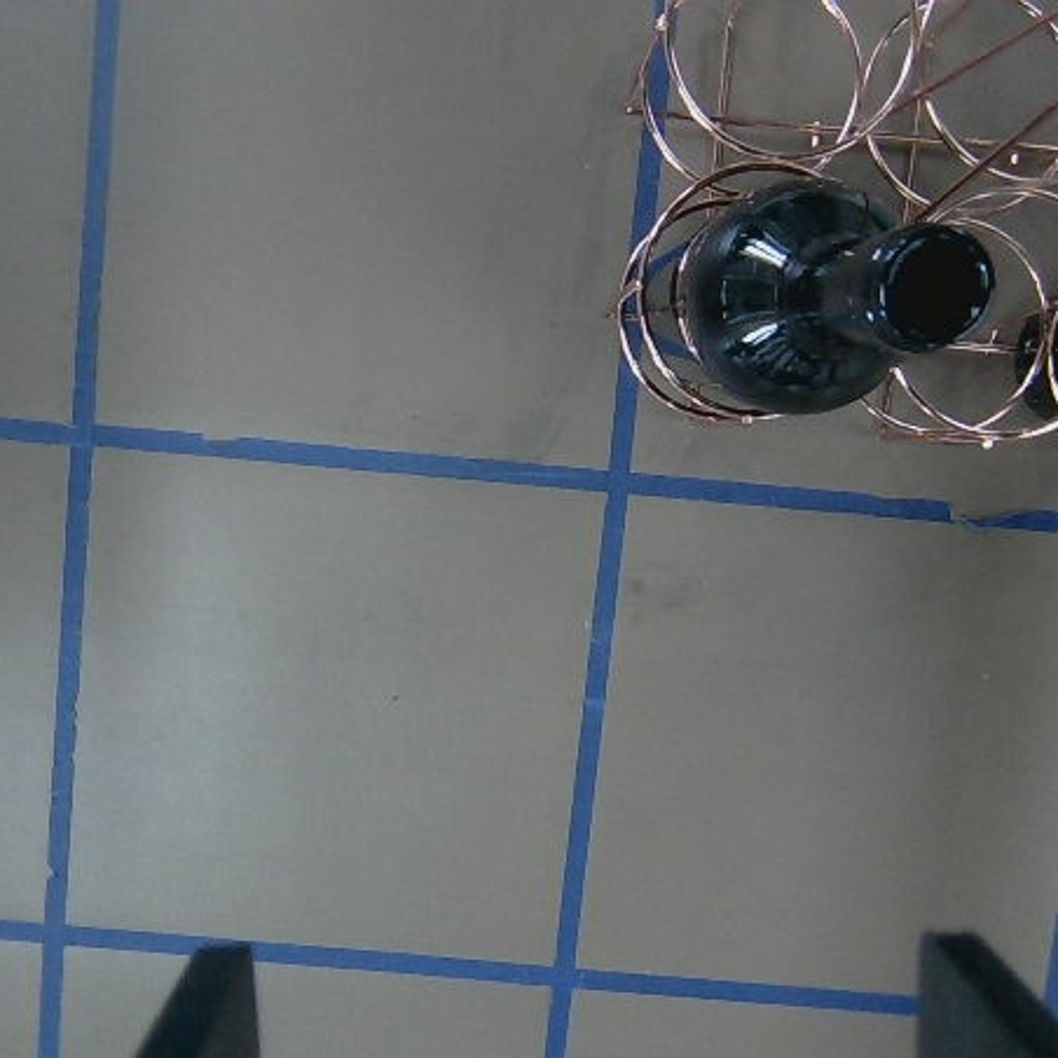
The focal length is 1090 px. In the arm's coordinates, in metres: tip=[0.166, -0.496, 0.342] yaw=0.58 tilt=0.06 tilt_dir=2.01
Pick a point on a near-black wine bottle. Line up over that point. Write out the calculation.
Near-black wine bottle: at (804, 282)
Going straight down, the gripper lands at: (521, 648)
Gap right in the image ~ 0.074 m
Gap up in the image ~ 0.125 m
Image right, in the arm's axes = (cos(yaw), sin(yaw)) = (cos(0.58), sin(0.58)) = (0.836, 0.548)
Image up, in the arm's axes = (-sin(yaw), cos(yaw)) = (-0.548, 0.836)
Move = gap right * image right + gap up * image up = 0.074 * (0.836, 0.548) + 0.125 * (-0.548, 0.836) = (-0.007, 0.145) m
New position = tip + move = (0.166, -0.496) + (-0.007, 0.145) = (0.159, -0.351) m
Length of the move = sqrt((-0.007)**2 + 0.145**2) = 0.145 m
Lined up to begin with (within 0.02 m)? 0.145 >= 0.02, so no
